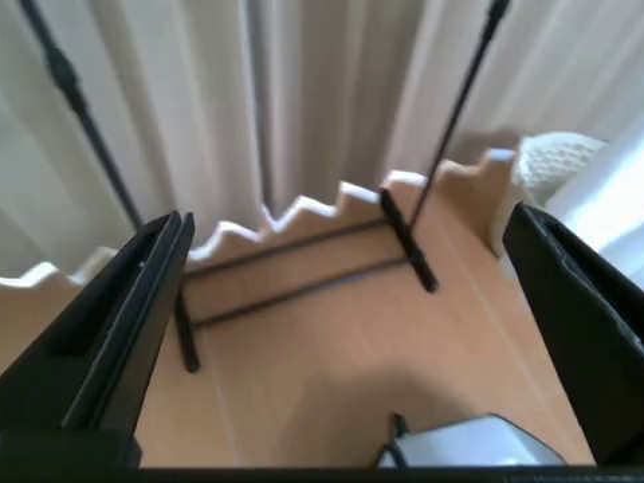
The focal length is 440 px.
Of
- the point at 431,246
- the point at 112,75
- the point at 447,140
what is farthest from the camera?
the point at 431,246

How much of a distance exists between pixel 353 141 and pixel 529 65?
0.53 metres

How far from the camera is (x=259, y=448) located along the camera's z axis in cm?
110.1

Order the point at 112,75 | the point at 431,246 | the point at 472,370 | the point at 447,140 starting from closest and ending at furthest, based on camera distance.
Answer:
1. the point at 112,75
2. the point at 447,140
3. the point at 472,370
4. the point at 431,246

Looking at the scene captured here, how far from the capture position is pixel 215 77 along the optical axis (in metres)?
0.92

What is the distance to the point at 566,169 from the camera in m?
1.41

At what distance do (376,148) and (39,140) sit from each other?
88.3 centimetres

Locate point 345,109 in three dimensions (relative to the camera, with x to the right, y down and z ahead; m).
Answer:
(0.059, -0.334, 1.108)

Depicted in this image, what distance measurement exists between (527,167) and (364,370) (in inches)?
31.91

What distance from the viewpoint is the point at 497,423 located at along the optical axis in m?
0.93

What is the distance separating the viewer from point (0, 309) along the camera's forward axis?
4.087ft

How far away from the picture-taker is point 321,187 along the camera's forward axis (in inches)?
55.14

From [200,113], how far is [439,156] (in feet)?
1.94

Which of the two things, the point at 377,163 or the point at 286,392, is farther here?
the point at 377,163

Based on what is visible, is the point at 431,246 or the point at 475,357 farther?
the point at 431,246

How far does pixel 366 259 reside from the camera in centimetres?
141.0

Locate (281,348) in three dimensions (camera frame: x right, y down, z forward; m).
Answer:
(-0.117, 0.302, 1.241)

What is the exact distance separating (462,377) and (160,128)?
101.4 centimetres

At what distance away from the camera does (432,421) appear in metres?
1.16

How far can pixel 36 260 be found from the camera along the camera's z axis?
1.25 metres

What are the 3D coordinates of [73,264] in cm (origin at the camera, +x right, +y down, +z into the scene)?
(-73.8, 6.9, 128.2)

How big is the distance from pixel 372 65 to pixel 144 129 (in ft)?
1.88

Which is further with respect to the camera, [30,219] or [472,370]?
[472,370]
